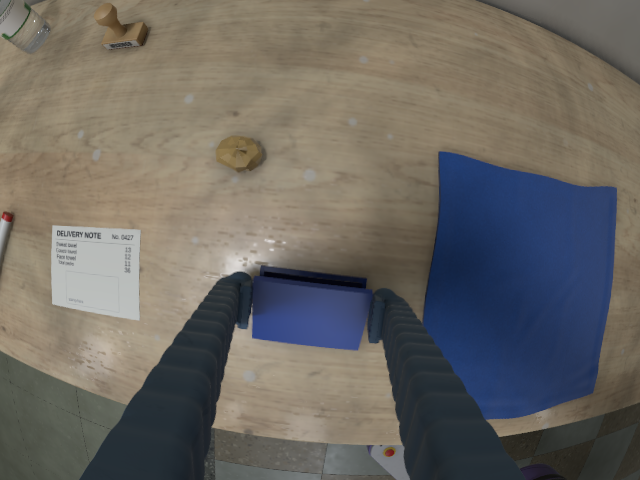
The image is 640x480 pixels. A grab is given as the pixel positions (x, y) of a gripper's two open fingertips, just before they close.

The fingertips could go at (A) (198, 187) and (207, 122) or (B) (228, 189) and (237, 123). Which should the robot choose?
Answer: B

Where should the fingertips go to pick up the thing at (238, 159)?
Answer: [[235, 182], [245, 130]]

